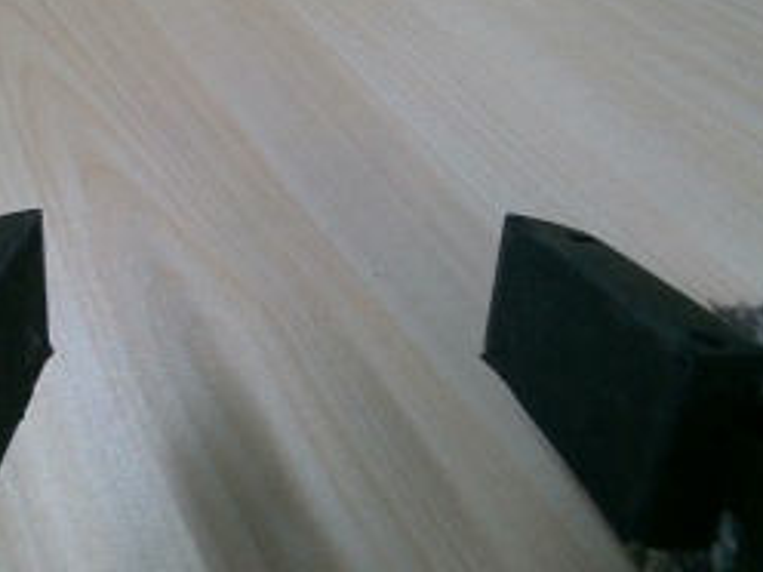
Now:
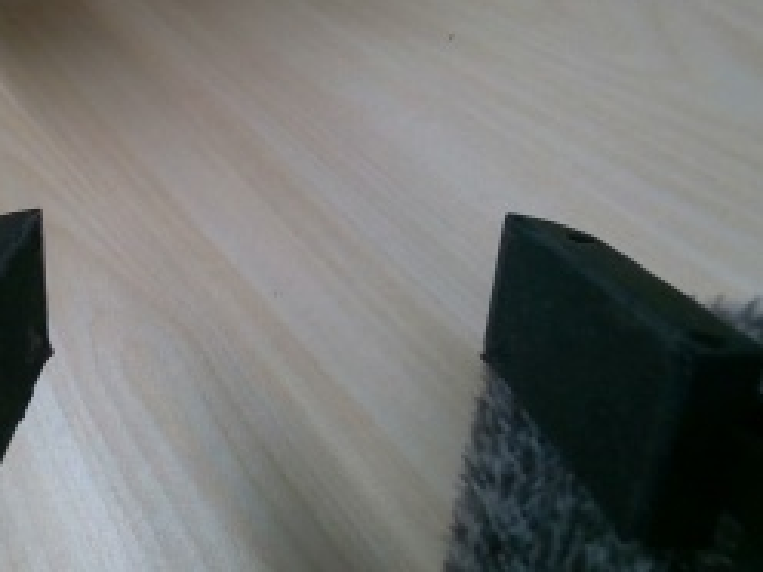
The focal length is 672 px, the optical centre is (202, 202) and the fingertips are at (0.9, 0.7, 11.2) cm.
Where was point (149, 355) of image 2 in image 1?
[219, 335]
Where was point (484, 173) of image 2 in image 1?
[646, 148]
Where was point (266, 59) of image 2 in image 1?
out of view
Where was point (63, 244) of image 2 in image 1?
[114, 189]
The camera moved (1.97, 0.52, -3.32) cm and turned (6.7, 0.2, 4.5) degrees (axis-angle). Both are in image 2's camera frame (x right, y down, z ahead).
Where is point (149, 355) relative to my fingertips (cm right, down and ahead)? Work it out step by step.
In image 1: (219, 335)
Lens distortion: small
Corrected for the turn = (219, 335) rotated by (-6.7, -0.2, -4.5) degrees = (231, 417)
Parallax in x = 231 − 149 = 82 px
Pixels from centre = 231 − 202 = 29 px
Depth = (focal length × move right − pixels from centre × move ahead) / parallax = (672 × 1.97 − 29 × (-3.32)) / 82 = (1323.84 − (-96.28)) / 82 = 1420.12 / 82 = 17.3 cm
Right of the camera = (x − centre x) × depth / focal length = (149 − 202) × 17.3 / 672 = -1.4 cm
Down from the camera = (y − centre y) × depth / focal length = (355 − 202) × 17.3 / 672 = 3.9 cm
Offset = (right, down, depth) − fingertips = (-1.4, 3.9, 17.3) − (0.9, 0.7, 11.2) = (-2.3, 3.2, 6.1) cm
Between the fingers? no
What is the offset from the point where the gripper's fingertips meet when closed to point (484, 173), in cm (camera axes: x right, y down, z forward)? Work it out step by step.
In image 1: (646, 148)
Lens distortion: small
Corrected for the turn = (646, 148) rotated by (-6.7, -0.2, -4.5) degrees = (638, 192)
Parallax in x = 638 − 484 = 154 px
Pixels from centre = 638 − 202 = 436 px
Depth = (focal length × move right − pixels from centre × move ahead) / parallax = (672 × 1.97 − 436 × (-3.32)) / 154 = (1323.84 − (-1447.52)) / 154 = 2771.36 / 154 = 18.0 cm
Right of the camera = (x − centre x) × depth / focal length = (484 − 202) × 18.0 / 672 = 7.6 cm
Down from the camera = (y − centre y) × depth / focal length = (173 − 202) × 18.0 / 672 = -0.8 cm
Offset = (right, down, depth) − fingertips = (7.6, -0.8, 18.0) − (0.9, 0.7, 11.2) = (6.7, -1.5, 6.8) cm
Between the fingers? no
